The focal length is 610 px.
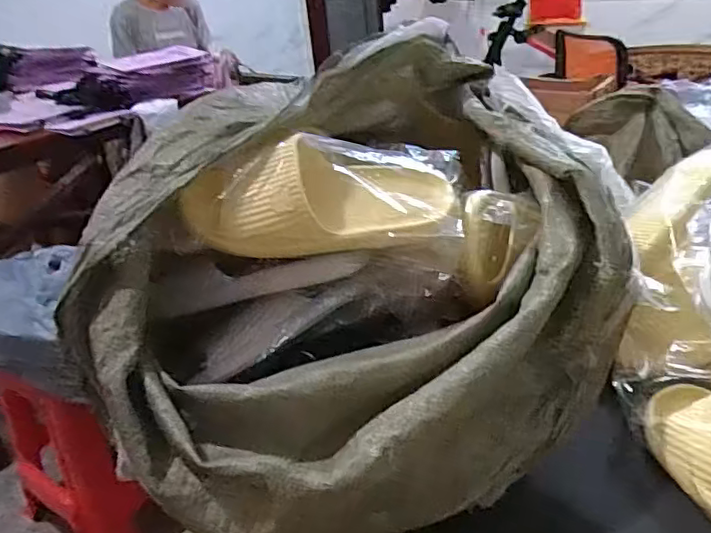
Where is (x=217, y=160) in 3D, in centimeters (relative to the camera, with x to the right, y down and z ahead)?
(-11.9, -9.2, 53.0)

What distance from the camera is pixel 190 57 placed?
1821mm

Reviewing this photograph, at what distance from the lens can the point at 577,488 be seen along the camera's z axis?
0.527 metres

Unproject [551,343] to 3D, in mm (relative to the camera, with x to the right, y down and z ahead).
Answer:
(186, 73, 579)

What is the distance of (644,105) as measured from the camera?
1.462 m

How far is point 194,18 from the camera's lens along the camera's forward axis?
2.427 meters

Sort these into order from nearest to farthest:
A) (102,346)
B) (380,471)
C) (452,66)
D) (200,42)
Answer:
(380,471), (102,346), (452,66), (200,42)

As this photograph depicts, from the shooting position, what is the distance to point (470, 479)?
1.653ft

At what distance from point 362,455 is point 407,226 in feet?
0.668

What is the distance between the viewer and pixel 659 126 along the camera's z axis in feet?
4.626

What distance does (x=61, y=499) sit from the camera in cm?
141.3

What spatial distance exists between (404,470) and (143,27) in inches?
89.78

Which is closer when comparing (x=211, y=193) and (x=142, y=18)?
(x=211, y=193)

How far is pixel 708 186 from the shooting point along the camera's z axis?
71.9cm

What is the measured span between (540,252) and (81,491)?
1.337m

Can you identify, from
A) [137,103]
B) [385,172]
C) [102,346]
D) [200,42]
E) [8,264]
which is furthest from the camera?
[200,42]

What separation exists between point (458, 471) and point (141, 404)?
0.828 ft

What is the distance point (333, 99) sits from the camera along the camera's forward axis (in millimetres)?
630

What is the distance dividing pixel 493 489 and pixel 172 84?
63.76 inches

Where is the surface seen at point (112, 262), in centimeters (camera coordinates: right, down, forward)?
(-19.6, -0.4, 50.2)

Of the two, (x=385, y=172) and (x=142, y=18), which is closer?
(x=385, y=172)

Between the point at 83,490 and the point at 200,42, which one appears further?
the point at 200,42

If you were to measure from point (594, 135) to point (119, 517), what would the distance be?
1.541 metres
